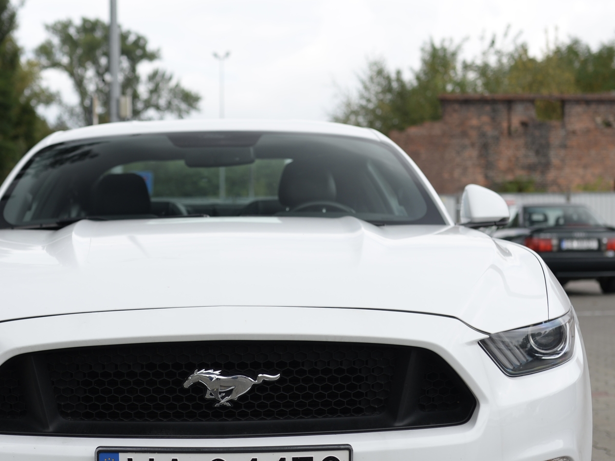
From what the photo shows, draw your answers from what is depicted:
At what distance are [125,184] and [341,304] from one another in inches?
69.7

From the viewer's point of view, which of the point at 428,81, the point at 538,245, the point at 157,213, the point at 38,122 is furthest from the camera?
the point at 38,122

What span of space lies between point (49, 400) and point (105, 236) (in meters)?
0.85

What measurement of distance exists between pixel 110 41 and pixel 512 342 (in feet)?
67.4

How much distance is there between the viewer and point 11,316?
2.84 metres

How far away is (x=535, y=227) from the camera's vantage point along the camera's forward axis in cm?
1866

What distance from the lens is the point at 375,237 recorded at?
349cm

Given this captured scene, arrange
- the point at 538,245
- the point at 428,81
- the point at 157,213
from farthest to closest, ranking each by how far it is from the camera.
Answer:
1. the point at 428,81
2. the point at 538,245
3. the point at 157,213

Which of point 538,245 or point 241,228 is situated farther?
point 538,245

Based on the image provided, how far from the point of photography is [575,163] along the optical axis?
38.5 m

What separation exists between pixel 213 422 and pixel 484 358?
693 mm

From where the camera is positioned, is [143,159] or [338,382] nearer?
[338,382]

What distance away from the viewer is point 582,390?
311 cm

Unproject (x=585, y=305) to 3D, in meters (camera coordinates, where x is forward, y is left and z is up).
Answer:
(16.87, -3.95, -1.08)

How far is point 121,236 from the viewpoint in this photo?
11.5 feet

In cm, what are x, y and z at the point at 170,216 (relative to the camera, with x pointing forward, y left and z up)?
(428, 51, 5)

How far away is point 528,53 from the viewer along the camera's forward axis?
172 ft

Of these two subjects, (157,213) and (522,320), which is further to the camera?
(157,213)

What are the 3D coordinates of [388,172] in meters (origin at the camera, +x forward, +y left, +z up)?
(4.65, -0.32, 0.23)

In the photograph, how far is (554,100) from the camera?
3881 centimetres

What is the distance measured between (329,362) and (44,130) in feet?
243

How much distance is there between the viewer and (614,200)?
102 ft

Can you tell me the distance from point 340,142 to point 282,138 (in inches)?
9.4
